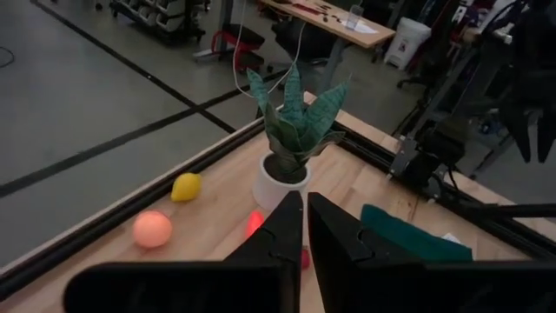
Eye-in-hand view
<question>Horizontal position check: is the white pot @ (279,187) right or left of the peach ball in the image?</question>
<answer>right</answer>
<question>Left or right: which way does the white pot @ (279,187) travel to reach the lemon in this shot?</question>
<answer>left</answer>
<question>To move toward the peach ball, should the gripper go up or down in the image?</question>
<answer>down</answer>
